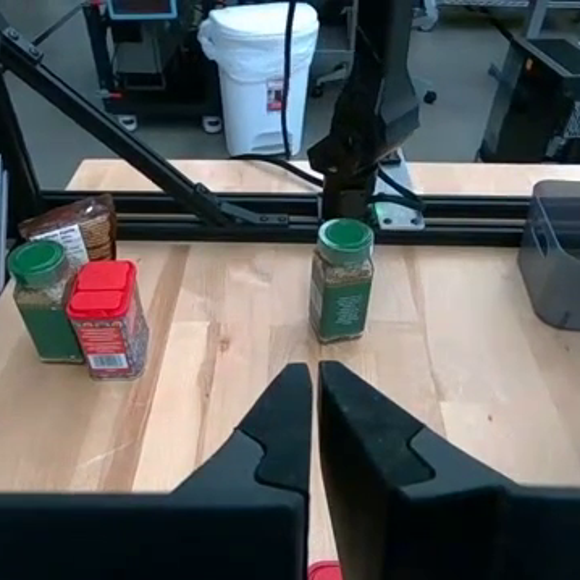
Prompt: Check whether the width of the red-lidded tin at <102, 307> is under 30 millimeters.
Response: no

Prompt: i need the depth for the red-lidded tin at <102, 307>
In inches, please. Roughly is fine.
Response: 16 inches

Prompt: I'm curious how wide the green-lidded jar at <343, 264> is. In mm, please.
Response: 48 millimeters

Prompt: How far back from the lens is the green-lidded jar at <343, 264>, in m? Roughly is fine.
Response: 0.42 meters

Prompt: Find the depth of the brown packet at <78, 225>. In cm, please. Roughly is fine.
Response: 44 centimeters

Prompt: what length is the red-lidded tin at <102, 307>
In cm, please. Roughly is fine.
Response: 10 centimeters

